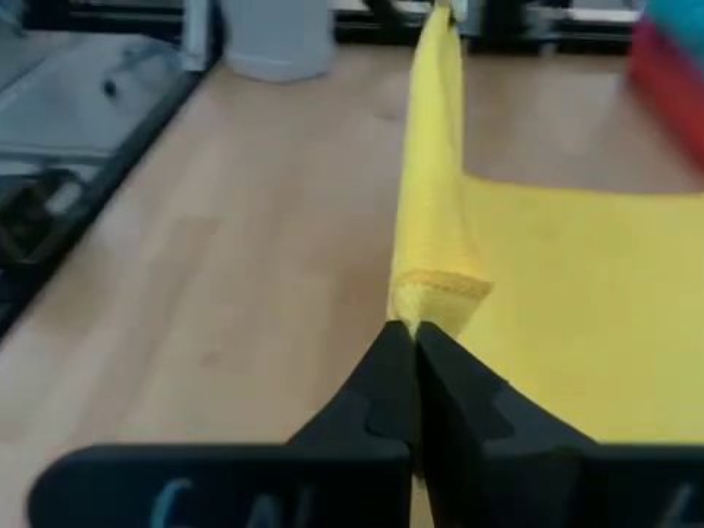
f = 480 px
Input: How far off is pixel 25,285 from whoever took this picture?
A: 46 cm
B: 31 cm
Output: B: 31 cm
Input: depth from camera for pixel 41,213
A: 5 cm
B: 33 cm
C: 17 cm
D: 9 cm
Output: B: 33 cm
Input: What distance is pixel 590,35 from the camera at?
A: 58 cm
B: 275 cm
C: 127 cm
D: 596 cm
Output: A: 58 cm
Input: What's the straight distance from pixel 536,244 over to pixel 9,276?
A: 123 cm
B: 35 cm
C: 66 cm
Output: B: 35 cm
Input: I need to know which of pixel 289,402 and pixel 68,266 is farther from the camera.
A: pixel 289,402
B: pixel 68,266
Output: B: pixel 68,266
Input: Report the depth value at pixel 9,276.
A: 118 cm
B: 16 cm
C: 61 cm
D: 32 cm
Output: D: 32 cm
